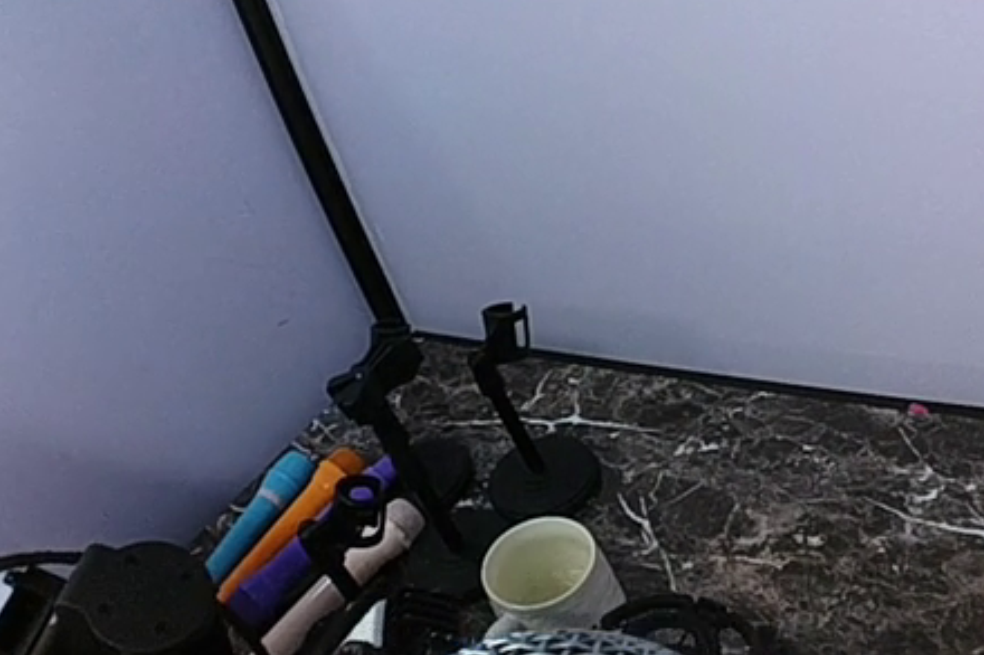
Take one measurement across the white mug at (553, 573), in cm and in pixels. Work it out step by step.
Real size ≈ 9.9 cm
Opposite edges: (481, 580), (611, 568)
Size in pixels = sqrt((611 - 481)^2 + (580 - 568)^2) = 131 px
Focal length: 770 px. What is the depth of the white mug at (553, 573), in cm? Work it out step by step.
Distance = focal length * real size / size in pixels = 770 * 9.9 / 131 = 58.2 cm
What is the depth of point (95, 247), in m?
0.755
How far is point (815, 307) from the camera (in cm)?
71.3
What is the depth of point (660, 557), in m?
0.624
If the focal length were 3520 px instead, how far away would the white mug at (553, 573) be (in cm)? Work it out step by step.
Distance = focal length * real size / size in pixels = 3520 * 9.9 / 131 = 266.0 cm
